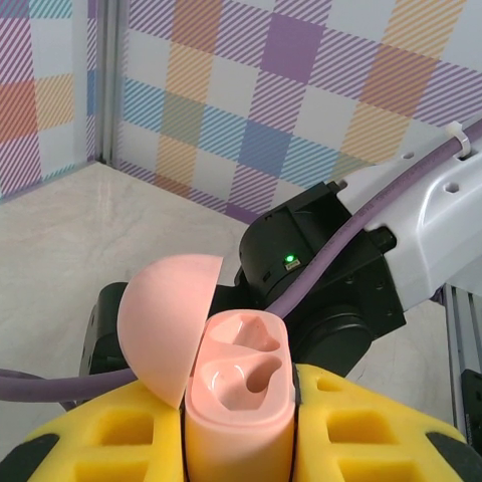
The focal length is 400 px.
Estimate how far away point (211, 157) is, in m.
0.787
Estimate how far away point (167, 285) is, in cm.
7.3
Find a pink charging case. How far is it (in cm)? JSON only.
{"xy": [229, 362], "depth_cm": 7.8}
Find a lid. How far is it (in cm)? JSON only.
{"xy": [165, 305], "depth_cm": 6.9}
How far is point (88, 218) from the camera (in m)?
0.641
